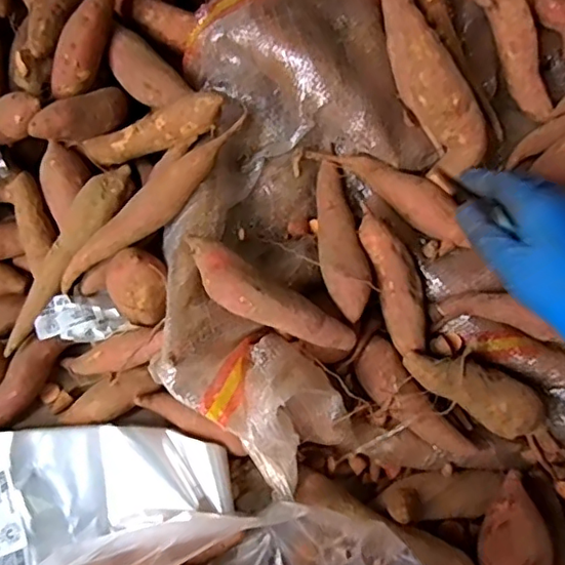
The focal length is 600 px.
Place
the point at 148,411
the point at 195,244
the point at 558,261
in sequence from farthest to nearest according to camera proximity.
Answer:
1. the point at 148,411
2. the point at 195,244
3. the point at 558,261

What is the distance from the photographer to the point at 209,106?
42.8 centimetres

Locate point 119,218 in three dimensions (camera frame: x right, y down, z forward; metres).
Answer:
(-0.120, -0.047, 0.432)

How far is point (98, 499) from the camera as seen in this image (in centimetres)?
43.9

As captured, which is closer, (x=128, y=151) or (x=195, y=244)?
(x=195, y=244)

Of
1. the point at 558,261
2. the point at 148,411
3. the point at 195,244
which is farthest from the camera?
the point at 148,411

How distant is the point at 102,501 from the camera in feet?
1.442

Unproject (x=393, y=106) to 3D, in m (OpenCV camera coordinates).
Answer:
(0.086, -0.138, 0.470)

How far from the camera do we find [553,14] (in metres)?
0.495

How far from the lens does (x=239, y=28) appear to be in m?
0.445

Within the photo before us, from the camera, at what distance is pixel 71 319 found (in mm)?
452

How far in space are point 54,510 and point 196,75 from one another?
0.352 meters

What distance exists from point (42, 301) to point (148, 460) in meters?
0.144

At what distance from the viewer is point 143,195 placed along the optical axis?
16.83 inches

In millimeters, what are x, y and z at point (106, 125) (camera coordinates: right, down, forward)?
(-144, -128, 478)

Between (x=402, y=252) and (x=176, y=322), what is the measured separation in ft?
0.553

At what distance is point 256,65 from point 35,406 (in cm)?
31.8

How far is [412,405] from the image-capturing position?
420 mm

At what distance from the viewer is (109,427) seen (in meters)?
0.445

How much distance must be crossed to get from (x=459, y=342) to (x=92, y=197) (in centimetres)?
29.2

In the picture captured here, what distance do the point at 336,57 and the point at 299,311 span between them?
194 mm

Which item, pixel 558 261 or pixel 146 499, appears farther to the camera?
pixel 146 499
